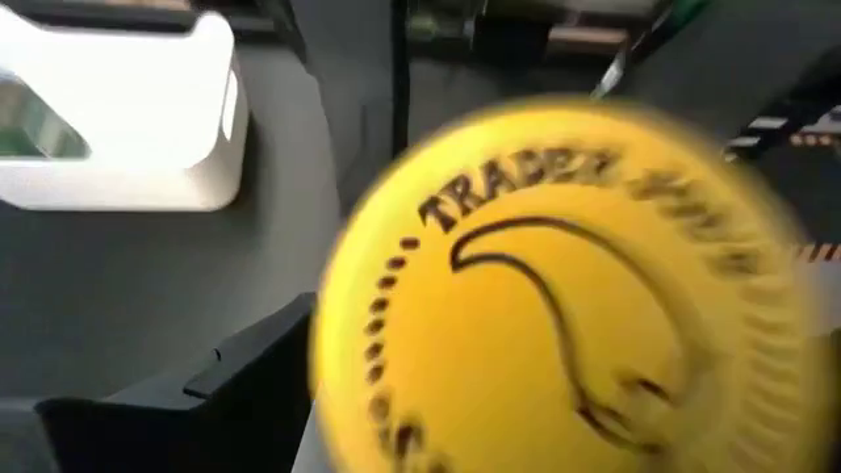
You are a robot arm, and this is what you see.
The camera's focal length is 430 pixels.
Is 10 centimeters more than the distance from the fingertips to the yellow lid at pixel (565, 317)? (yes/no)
yes

